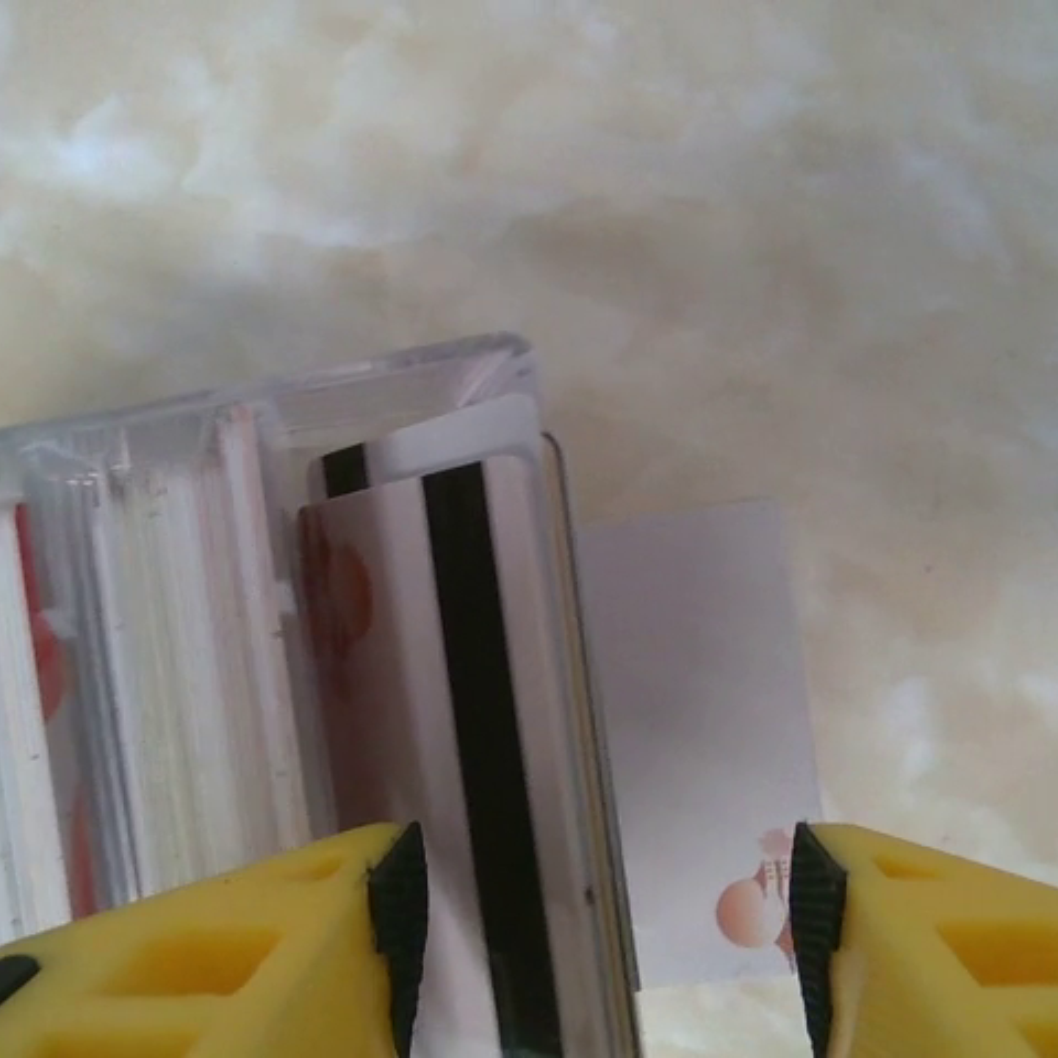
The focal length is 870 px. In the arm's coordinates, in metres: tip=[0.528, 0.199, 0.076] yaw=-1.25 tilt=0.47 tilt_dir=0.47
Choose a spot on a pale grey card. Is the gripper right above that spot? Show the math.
Pale grey card: at (688, 607)
Spot straight below the gripper: (610, 866)
Gap right in the image ≈ 0.010 m
Gap up in the image ≈ 0.024 m
Image right, in the arm's axes = (cos(yaw), sin(yaw)) = (cos(-1.25), sin(-1.25)) = (0.315, -0.949)
Image up, in the arm's axes = (-sin(yaw), cos(yaw)) = (0.949, 0.315)
Move = gap right · image right + gap up · image up = 0.010 · (0.315, -0.949) + 0.024 · (0.949, 0.315) = (0.026, -0.002) m
Goal = tip + move = (0.528, 0.199) + (0.026, -0.002) = (0.554, 0.197) m
Length of the move = √(0.026² + (-0.002)²) = 0.026 m
Lined up (within 0.02 m)? 0.026 ≥ 0.02, so no
